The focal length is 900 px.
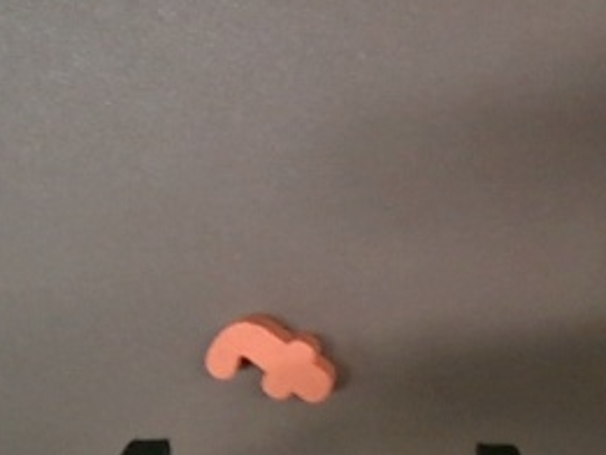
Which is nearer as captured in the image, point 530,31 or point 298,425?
point 530,31

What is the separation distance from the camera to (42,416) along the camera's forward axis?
248 millimetres

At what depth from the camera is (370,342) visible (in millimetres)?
228

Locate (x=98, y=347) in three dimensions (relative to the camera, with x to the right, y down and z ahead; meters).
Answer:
(-0.052, 0.031, 0.241)

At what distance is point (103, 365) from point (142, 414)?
16 mm

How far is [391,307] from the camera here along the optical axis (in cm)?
22.5

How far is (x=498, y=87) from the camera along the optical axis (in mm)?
210

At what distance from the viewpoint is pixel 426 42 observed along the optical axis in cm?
21.1

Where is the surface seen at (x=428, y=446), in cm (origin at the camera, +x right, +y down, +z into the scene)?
(3.2, 5.5, 23.0)

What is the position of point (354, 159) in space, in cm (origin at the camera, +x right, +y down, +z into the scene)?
(1.3, -1.7, 22.0)

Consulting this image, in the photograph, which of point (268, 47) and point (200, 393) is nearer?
point (268, 47)

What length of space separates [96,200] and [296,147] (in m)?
0.05

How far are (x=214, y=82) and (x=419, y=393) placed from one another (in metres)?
0.09

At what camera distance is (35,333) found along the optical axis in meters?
0.24

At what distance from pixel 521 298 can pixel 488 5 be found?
2.81 inches

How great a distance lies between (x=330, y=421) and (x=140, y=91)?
0.10 m

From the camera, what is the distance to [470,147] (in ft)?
0.70

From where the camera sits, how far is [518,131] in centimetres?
21.1

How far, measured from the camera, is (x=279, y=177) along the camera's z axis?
22.4cm

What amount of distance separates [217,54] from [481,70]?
65 millimetres

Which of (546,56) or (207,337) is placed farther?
(207,337)
